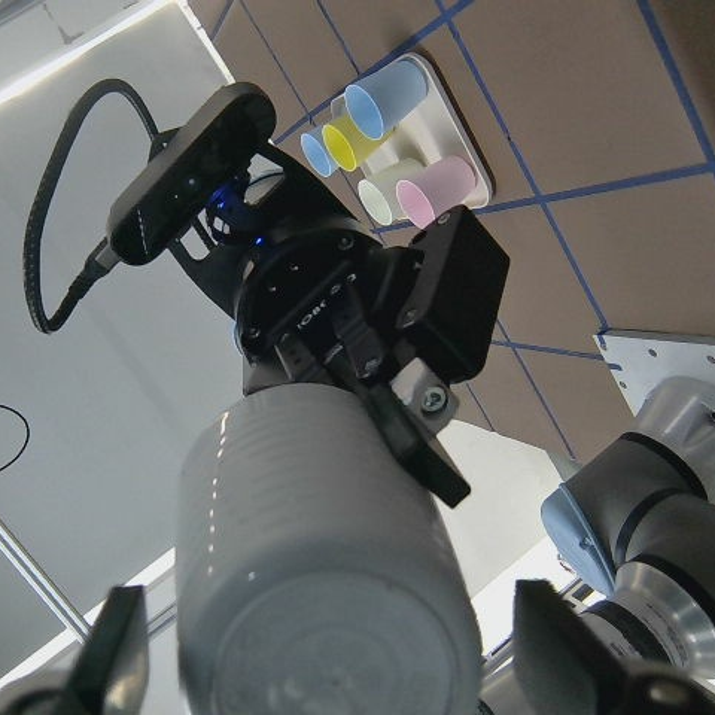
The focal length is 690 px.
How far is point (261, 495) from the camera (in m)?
0.152
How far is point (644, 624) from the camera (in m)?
0.585
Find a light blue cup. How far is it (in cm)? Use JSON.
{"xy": [380, 100], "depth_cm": 85.0}
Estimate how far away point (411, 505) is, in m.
0.151
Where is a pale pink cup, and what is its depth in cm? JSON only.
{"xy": [426, 194], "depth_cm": 87.9}
